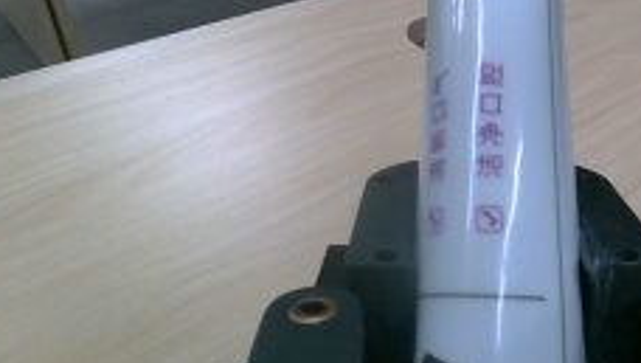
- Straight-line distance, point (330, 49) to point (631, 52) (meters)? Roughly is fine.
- Approx. 0.19 m.
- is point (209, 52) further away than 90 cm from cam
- No.
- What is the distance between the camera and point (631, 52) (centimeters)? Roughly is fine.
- Approx. 37 cm.
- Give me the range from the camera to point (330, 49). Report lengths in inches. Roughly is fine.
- Approx. 14 in.
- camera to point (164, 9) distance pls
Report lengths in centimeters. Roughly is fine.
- Approx. 172 cm.
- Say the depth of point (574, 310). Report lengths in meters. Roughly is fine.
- Approx. 0.07 m.
